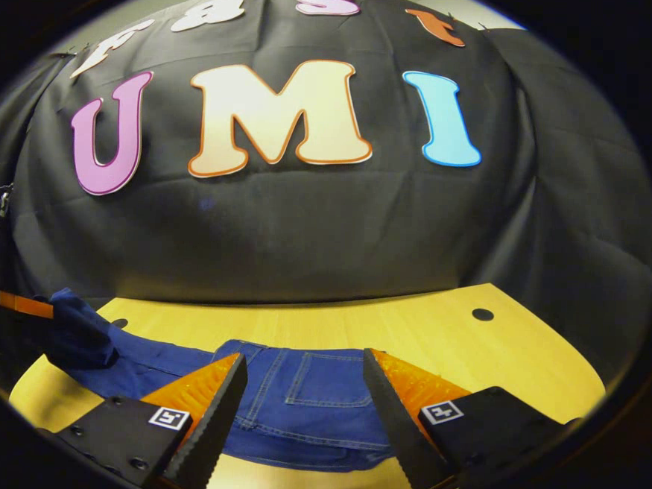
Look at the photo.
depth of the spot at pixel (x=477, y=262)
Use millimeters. 567 mm
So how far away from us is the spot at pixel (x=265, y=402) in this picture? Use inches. 8.9 in
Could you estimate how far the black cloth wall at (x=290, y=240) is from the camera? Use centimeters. 46.2 cm
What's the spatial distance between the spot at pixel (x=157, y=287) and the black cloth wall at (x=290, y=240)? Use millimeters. 363 mm
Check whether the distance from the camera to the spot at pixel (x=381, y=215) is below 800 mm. yes
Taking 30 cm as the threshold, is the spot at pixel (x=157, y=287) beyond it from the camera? yes
